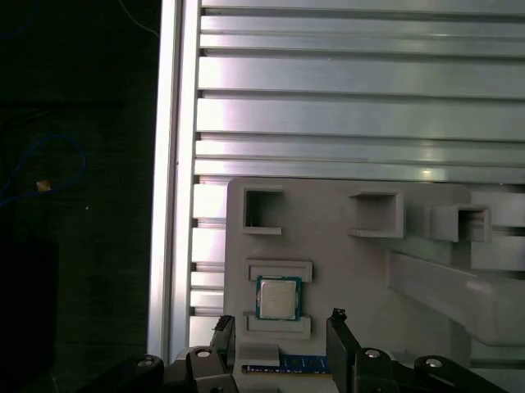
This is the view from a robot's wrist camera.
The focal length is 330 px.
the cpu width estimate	4cm.
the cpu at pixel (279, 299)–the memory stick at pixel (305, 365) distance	6cm.
